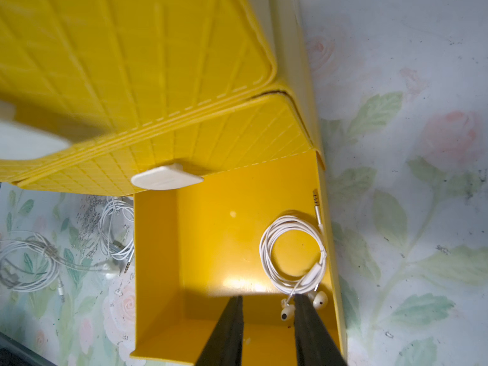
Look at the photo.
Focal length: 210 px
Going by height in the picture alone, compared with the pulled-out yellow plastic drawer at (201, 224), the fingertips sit lower.
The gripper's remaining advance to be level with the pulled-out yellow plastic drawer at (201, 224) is 5.7 in.
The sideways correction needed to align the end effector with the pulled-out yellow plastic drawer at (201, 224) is 2.9 in left.
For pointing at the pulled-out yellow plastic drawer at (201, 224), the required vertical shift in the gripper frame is down.
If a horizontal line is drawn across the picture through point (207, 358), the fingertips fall above it.
